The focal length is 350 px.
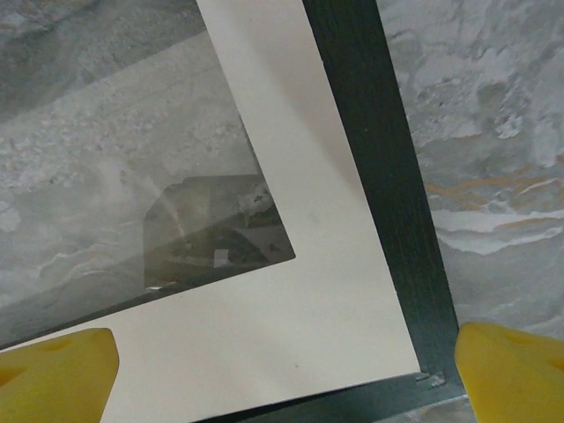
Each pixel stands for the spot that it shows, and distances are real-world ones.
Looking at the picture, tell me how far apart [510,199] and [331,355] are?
0.087 m

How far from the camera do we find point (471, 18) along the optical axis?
4.35 inches

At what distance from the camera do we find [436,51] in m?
0.113

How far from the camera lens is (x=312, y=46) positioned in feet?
0.318

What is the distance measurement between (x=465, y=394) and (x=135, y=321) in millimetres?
119

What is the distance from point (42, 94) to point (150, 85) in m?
0.037

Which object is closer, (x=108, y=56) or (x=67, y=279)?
(x=108, y=56)

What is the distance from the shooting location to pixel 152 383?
0.411 feet

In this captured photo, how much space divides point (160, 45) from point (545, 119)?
0.440ft

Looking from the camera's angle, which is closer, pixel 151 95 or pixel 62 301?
pixel 151 95

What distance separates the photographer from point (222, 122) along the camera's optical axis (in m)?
0.119

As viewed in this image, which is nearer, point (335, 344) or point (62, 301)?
point (335, 344)

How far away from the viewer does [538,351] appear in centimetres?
7.2

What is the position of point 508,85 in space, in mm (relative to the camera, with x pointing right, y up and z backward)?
(77, 43, -116)

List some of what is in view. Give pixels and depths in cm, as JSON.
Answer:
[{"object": "cream mat", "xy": [317, 307], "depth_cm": 11.3}]

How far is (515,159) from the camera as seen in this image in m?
0.123

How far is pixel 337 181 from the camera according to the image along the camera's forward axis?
0.343 ft

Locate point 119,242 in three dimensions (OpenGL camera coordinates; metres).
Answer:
(-0.063, -0.012, -0.131)
